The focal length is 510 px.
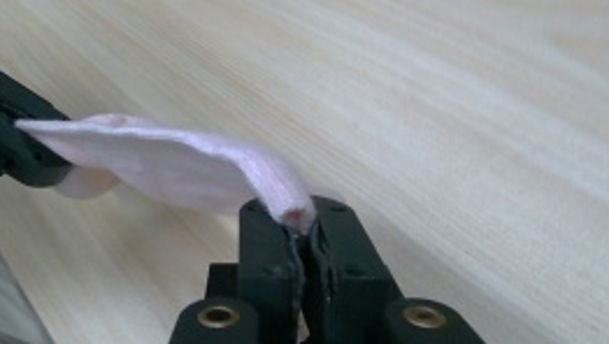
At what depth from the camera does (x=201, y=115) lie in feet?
0.83

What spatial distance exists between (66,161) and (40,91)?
0.494 feet

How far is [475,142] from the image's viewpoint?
0.21 metres

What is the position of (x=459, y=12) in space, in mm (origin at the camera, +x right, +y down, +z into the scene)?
(70, -73, 246)

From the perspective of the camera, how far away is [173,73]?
0.27 meters

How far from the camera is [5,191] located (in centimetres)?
26.0

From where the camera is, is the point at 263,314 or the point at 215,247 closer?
the point at 263,314

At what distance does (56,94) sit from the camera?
0.951ft

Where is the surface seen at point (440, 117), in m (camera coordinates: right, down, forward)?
(0.056, -0.022, 0.221)

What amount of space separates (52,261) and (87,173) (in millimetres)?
74

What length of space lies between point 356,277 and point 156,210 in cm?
17.1

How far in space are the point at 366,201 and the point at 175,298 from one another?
8.9 cm

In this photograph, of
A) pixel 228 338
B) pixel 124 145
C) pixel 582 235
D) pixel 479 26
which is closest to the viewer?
pixel 228 338

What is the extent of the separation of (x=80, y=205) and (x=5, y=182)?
0.06m

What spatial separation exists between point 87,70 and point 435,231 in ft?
0.72

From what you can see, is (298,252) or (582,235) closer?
(298,252)

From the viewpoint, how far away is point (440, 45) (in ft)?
0.79

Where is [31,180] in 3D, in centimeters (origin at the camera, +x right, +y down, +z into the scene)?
(-9.8, 0.3, 17.1)

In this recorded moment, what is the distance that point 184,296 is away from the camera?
206 millimetres

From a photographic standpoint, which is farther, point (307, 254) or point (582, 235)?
point (582, 235)

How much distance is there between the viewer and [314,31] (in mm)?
263

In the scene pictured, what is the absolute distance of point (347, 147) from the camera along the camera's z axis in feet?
0.73

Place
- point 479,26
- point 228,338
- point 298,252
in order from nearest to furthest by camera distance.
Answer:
1. point 228,338
2. point 298,252
3. point 479,26
